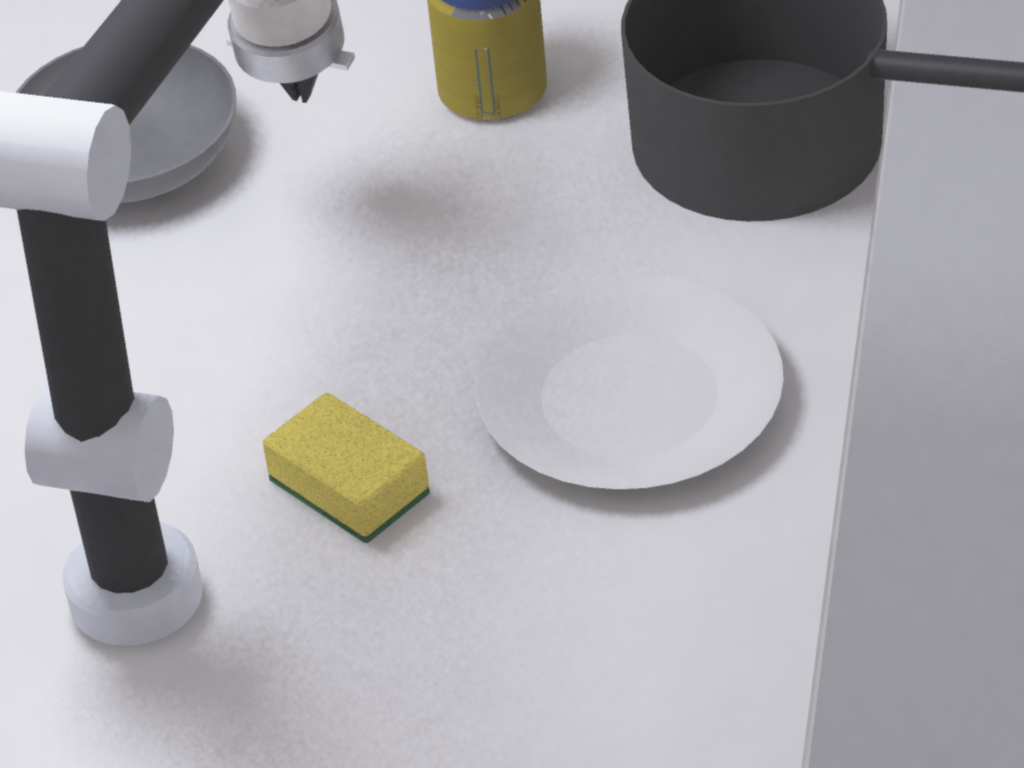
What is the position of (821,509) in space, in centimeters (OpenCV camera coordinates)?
(21.2, 8.6, 217.5)

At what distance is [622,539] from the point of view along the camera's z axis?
2.169 meters

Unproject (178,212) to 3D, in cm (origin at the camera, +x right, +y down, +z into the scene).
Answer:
(-25.8, -13.2, 245.1)

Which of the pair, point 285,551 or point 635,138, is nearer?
point 285,551

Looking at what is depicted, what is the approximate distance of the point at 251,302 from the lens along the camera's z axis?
93.31 inches

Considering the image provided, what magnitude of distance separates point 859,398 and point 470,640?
1.270 m

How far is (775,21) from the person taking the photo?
2499 mm

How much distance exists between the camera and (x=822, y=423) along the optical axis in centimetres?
223.4

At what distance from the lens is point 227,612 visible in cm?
214.7

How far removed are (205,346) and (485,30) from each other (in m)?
0.332

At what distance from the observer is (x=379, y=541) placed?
2.184 meters

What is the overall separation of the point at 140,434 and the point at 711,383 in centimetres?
45.3

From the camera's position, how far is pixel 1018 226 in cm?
348.5

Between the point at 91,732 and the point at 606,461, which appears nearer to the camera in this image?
the point at 91,732

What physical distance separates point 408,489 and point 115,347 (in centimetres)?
28.4

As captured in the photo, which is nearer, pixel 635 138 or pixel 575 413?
pixel 575 413

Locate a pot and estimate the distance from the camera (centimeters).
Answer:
(765, 66), 252.0 centimeters

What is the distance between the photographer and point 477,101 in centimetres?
248.3
